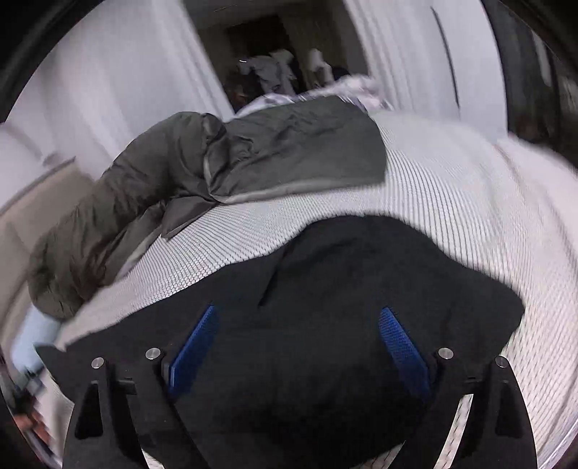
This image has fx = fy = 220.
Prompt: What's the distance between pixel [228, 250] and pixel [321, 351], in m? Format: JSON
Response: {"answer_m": 0.307}

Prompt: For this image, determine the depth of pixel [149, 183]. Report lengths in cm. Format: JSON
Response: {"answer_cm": 65.0}

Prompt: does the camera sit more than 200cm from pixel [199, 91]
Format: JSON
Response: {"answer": false}

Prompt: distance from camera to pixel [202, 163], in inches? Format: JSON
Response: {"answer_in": 26.0}

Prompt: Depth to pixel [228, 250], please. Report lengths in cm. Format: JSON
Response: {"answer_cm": 43.8}

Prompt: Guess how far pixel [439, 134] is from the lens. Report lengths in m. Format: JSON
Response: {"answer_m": 0.527}

